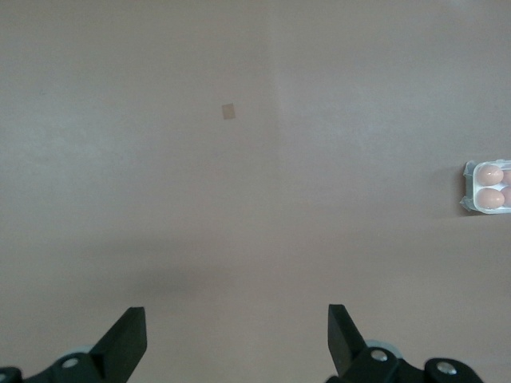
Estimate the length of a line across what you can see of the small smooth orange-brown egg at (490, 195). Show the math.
Real span ≈ 3.9 cm
Edges: (490, 188), (490, 208)
Span in the image = 208 - 188 = 20 px
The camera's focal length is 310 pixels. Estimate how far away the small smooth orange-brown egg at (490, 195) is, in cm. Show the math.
Distance from the camera = focal length × real span / span in the image = 310 × 3.9 / 20 = 60.5 cm
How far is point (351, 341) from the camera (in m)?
0.121
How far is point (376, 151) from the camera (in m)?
0.625
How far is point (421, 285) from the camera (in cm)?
64.9
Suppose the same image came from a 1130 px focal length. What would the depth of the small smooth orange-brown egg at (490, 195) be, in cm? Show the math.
Distance from the camera = focal length × real span / span in the image = 1130 × 3.9 / 20 = 220.3 cm
